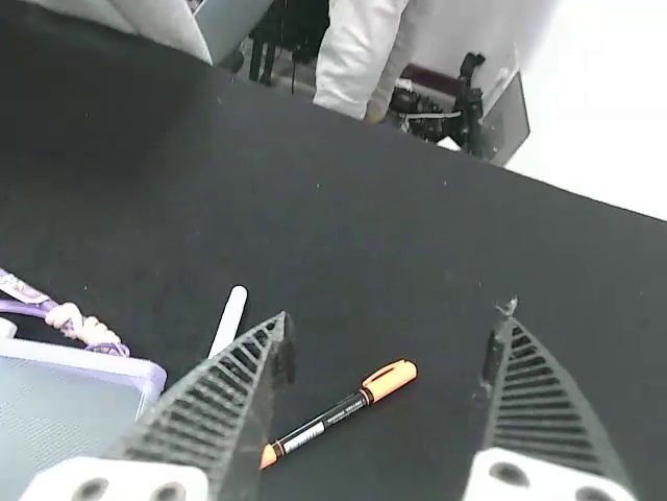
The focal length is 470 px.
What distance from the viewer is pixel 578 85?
3.436 ft

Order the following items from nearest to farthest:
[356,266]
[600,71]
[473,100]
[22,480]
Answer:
1. [22,480]
2. [356,266]
3. [600,71]
4. [473,100]

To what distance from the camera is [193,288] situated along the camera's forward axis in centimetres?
33.2

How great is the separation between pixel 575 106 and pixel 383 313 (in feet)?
3.019

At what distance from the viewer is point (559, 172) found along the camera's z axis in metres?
1.034

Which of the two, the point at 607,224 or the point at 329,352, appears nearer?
the point at 329,352

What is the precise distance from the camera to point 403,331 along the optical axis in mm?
353

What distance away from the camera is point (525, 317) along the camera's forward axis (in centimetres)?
39.1

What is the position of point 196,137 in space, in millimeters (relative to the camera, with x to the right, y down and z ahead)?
(-113, -93, 406)

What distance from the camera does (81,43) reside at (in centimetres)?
43.5

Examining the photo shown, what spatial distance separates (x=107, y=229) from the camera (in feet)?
1.117

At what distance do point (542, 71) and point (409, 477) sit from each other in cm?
118.0

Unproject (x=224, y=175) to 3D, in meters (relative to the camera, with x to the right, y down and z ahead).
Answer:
(-0.086, -0.058, 0.390)

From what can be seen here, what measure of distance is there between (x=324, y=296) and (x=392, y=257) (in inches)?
2.80

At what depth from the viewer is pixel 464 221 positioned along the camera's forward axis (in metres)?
0.425

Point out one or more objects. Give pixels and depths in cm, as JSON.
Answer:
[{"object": "orange cap", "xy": [391, 380], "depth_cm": 32.9}, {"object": "black table", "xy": [344, 209], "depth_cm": 40.2}]

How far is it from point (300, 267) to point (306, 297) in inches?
1.01

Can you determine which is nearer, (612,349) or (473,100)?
(612,349)
